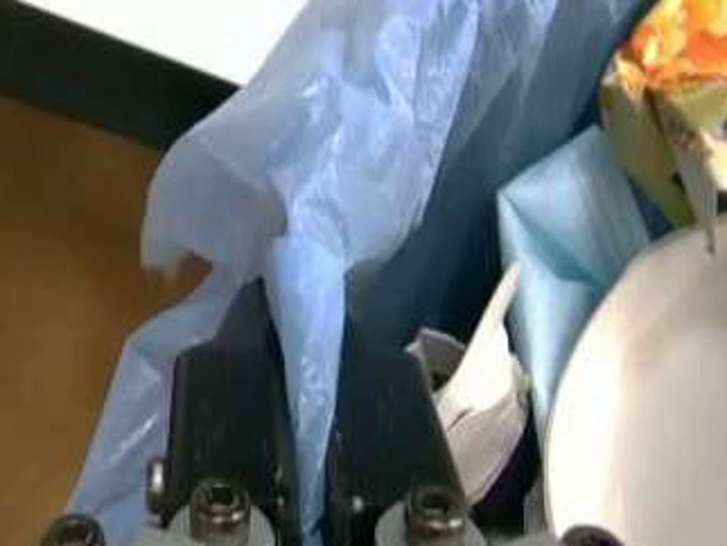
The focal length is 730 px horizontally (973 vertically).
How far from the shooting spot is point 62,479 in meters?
0.881

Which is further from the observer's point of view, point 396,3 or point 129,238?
point 129,238

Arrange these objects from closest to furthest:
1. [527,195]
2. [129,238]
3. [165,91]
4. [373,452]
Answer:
[373,452], [527,195], [165,91], [129,238]

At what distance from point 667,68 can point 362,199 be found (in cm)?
7.2

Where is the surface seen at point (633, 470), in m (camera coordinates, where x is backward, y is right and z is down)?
(-0.139, 0.047, 0.027)

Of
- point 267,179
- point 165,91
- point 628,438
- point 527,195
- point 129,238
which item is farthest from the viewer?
point 129,238

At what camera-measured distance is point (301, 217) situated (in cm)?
11.3

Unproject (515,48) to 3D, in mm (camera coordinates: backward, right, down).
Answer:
(-156, 29, -33)

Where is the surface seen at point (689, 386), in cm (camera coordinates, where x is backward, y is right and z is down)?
(-13.9, 5.6, 1.5)

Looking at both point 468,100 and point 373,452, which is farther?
point 468,100

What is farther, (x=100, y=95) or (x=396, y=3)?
(x=100, y=95)

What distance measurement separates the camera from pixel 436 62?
13.6 centimetres

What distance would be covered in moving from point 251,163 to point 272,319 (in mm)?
22

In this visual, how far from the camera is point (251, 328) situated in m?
0.117

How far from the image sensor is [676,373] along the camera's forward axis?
14.2 cm

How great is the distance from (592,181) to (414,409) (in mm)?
77

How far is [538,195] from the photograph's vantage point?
0.543ft

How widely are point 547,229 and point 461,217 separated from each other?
1.8 cm

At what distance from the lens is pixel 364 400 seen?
10.7 centimetres

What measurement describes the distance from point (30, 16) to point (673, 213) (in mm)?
166

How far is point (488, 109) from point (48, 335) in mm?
922

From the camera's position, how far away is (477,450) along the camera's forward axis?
148 mm

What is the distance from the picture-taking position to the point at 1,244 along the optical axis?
38.22 inches
